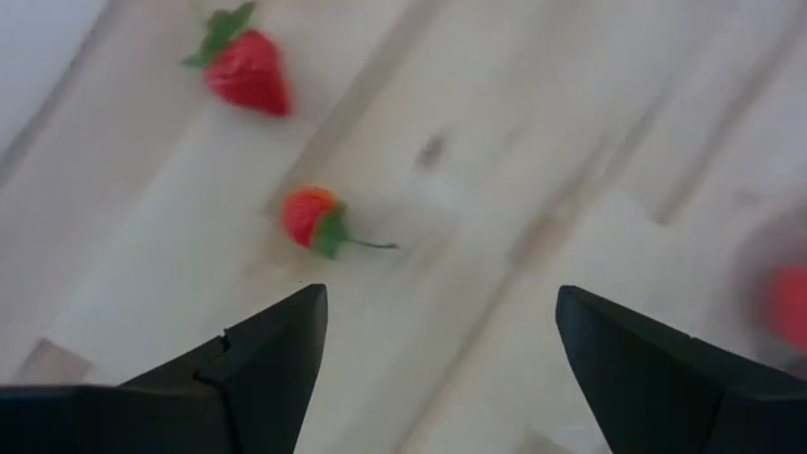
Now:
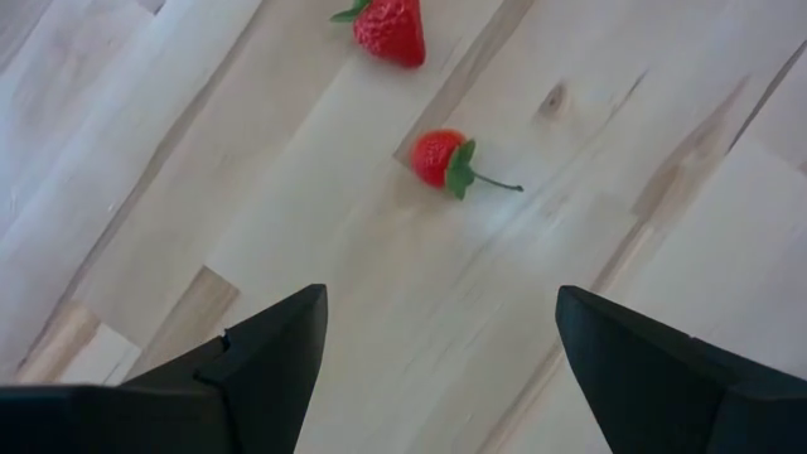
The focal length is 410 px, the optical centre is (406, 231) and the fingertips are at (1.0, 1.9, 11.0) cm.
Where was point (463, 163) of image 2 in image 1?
[334, 223]
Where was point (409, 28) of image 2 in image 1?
[266, 82]
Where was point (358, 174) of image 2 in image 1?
[224, 232]
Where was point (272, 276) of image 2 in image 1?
[130, 345]
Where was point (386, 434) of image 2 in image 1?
out of view
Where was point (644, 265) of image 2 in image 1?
[518, 308]
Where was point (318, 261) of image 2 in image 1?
[181, 327]
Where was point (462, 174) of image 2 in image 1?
[333, 234]
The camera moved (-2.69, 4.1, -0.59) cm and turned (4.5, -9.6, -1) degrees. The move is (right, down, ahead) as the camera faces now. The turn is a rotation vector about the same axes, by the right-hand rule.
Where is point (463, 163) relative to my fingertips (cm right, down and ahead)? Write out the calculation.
In image 1: (334, 223)
Lens distortion: small
Corrected for the turn = (334, 223) rotated by (-4.5, 9.6, 1) degrees = (403, 255)
Disparity in y = 255 − 163 = 92 px
Pixels from centre = 255 − 231 = 24 px
Depth = (focal length × move down − pixels from centre × move ahead) / disparity = (410 × 4.1 − 24 × (-0.59)) / 92 = (1681 − (-14.16)) / 92 = 1695.16 / 92 = 18.4 cm
Right of the camera = (x − centre x) × depth / focal length = (463 − 406) × 18.4 / 410 = 2.6 cm
Down from the camera = (y − centre y) × depth / focal length = (163 − 231) × 18.4 / 410 = -3.1 cm
From the fingertips = (right, down, depth) − fingertips = (2.6, -3.1, 18.4) − (1.0, 1.9, 11.0) = (1.6, -5.0, 7.4) cm
Would the fingertips close on that exact spot? no
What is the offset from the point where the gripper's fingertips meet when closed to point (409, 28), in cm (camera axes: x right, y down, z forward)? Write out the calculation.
In image 1: (266, 82)
Lens distortion: small
Corrected for the turn = (266, 82) rotated by (-4.5, 9.6, 1) degrees = (344, 121)
Disparity in y = 121 − 28 = 93 px
Pixels from centre = 121 − 231 = -110 px
Depth = (focal length × move down − pixels from centre × move ahead) / disparity = (410 × 4.1 − (-110) × (-0.59)) / 93 = (1681 − 64.9) / 93 = 1616.1 / 93 = 17.4 cm
Right of the camera = (x − centre x) × depth / focal length = (409 − 406) × 17.4 / 410 = 0.1 cm
Down from the camera = (y − centre y) × depth / focal length = (28 − 231) × 17.4 / 410 = -8.6 cm
From the fingertips = (right, down, depth) − fingertips = (0.1, -8.6, 17.4) − (1.0, 1.9, 11.0) = (-0.9, -10.5, 6.4) cm
Would the fingertips close on that exact spot? no
